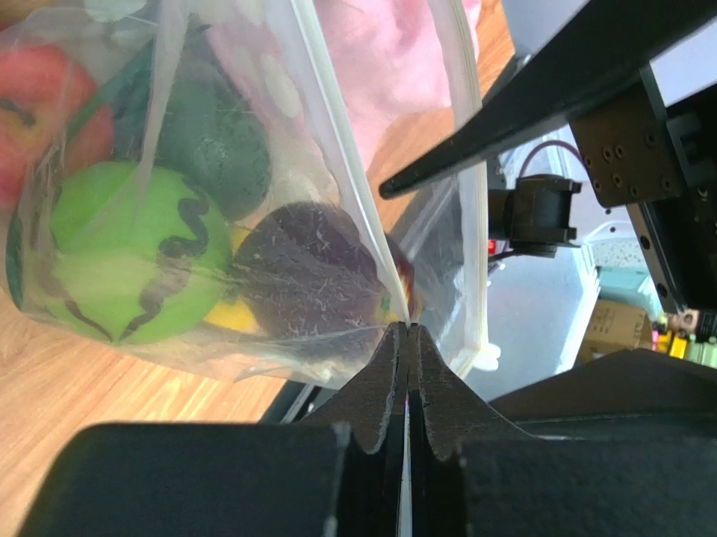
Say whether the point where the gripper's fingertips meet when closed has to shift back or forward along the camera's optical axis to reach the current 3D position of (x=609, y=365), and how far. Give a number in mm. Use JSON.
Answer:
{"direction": "forward", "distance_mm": 28}

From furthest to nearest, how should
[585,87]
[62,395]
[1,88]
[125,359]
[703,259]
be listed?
[125,359], [62,395], [1,88], [703,259], [585,87]

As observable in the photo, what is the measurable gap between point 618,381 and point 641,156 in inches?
3.03

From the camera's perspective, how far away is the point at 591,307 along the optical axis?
1.040m

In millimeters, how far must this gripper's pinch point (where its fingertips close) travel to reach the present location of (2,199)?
201

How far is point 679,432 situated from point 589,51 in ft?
0.357

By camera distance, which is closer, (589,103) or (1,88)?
(589,103)

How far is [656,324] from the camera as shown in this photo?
11.941 ft

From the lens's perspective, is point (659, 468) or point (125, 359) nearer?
point (659, 468)

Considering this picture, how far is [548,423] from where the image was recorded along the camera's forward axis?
0.152 m

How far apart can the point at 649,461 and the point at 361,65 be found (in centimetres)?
28.0

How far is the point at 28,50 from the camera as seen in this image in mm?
227

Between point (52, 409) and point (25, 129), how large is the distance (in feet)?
0.536

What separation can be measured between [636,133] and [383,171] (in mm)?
350

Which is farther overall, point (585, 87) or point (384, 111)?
point (384, 111)

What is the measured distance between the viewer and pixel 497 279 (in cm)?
69.0

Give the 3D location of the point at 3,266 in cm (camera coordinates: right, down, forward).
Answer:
(-18.1, -0.1, 26.8)

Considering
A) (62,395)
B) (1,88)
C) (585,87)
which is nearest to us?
(585,87)

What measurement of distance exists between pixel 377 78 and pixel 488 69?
39.4cm

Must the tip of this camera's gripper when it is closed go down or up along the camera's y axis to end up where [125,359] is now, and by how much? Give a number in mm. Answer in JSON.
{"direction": "down", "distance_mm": 38}

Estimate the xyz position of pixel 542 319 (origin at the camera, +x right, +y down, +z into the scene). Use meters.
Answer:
(0.329, 0.091, 0.835)

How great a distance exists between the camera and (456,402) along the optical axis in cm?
8.5

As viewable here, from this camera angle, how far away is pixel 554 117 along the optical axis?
13.5 cm

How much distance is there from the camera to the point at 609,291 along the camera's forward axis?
3.378 m

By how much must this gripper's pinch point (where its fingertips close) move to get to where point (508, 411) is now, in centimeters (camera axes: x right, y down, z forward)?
(3.9, 3.1, 2.2)

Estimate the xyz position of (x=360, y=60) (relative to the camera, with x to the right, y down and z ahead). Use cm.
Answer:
(0.2, -11.8, 27.6)

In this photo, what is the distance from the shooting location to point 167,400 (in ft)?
1.142
